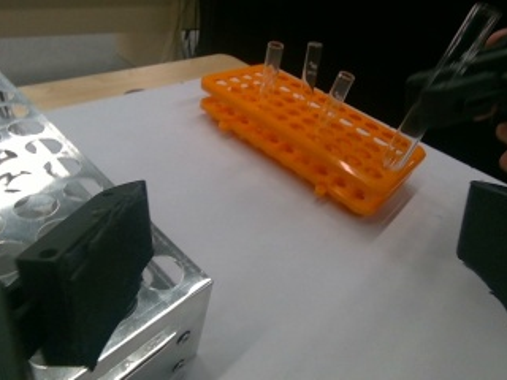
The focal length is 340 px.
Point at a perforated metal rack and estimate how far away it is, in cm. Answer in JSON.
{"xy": [16, 178], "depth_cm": 17.9}
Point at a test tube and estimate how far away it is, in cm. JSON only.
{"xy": [468, 40], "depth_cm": 17.6}
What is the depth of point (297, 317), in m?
0.236
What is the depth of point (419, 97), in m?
0.192
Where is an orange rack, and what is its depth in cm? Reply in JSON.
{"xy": [331, 146], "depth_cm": 33.7}
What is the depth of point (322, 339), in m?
0.228
